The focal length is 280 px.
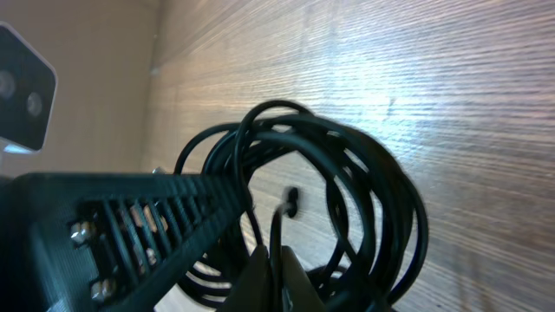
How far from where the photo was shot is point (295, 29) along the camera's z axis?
0.27 metres

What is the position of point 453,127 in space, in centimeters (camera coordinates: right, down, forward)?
(9.9, -1.5, 15.4)

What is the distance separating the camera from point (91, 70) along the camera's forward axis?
67.7 centimetres

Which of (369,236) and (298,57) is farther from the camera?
(298,57)

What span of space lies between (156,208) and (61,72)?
2.401 ft

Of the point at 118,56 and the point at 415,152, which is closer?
the point at 415,152

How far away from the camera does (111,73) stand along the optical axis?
701mm

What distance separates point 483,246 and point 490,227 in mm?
10

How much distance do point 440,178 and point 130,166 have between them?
771mm

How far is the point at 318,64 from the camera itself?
0.797ft

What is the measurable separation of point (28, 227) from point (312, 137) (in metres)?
0.10

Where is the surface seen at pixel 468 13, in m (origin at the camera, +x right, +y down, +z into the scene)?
(0.106, -0.078, 0.152)

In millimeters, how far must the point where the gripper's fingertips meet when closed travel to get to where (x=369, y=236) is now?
37

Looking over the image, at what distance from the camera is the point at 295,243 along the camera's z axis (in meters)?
0.25

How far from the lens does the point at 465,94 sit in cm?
15.0

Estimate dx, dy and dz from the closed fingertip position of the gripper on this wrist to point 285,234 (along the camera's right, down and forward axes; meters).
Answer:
(0.010, 0.038, 0.165)

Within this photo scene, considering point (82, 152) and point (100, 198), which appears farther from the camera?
point (82, 152)

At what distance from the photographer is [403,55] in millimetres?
180

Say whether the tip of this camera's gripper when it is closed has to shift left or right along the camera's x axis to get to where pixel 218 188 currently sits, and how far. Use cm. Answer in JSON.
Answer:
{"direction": "left", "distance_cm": 2.3}

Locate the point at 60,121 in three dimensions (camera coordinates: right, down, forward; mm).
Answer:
(-504, -79, 655)

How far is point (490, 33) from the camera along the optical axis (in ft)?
0.47

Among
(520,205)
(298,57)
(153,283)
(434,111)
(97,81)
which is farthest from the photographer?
(97,81)

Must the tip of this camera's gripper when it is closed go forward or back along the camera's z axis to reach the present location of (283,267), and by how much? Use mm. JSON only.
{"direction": "back", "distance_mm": 20}

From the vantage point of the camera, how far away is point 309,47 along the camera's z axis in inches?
10.00

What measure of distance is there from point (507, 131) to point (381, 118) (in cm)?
7.0

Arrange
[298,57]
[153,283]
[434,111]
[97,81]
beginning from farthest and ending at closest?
[97,81] → [298,57] → [434,111] → [153,283]
